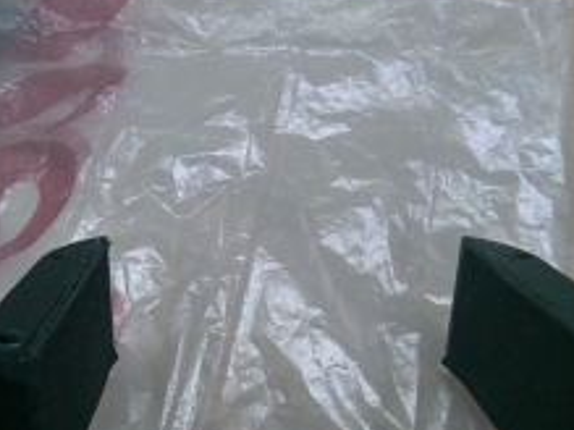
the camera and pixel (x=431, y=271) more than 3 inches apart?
yes

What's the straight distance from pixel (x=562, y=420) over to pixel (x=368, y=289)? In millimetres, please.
53 millimetres

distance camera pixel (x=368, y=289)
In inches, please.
4.8 inches

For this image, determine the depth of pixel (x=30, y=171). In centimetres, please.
13.6 centimetres

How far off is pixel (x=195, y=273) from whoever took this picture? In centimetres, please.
12.3 centimetres

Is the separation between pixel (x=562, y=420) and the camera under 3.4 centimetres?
no

